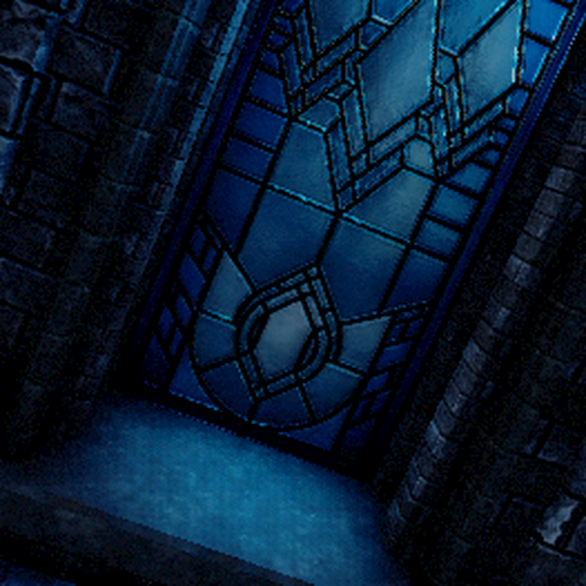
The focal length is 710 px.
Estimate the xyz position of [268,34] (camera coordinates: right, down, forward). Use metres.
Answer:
(-0.11, -1.11, 2.97)

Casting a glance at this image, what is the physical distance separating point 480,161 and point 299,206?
2.71ft

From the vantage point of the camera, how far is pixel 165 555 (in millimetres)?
2686

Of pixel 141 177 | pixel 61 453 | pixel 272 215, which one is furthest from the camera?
pixel 272 215

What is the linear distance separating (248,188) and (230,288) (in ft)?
1.52

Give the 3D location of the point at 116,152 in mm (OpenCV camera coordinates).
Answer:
(-602, -486, 2411)

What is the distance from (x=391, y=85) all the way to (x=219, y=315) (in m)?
1.28

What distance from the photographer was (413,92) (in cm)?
305

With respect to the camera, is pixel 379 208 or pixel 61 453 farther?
pixel 379 208

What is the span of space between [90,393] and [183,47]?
4.57ft

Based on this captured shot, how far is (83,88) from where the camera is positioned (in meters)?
2.62

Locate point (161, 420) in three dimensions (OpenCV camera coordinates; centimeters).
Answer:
(-60, 57, 329)

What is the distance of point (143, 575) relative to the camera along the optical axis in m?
2.71

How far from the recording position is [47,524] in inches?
104

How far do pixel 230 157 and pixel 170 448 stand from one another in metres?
1.29

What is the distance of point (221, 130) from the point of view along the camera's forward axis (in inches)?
121

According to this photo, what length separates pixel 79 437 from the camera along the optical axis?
2951 millimetres

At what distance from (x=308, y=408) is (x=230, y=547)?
32.7 inches

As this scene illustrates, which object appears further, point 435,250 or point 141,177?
point 435,250

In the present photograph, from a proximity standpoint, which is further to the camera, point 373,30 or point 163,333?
point 163,333

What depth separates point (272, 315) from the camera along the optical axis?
3284 mm

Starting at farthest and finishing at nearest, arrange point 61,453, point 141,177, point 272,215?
point 272,215 → point 61,453 → point 141,177

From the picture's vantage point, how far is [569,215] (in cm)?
275
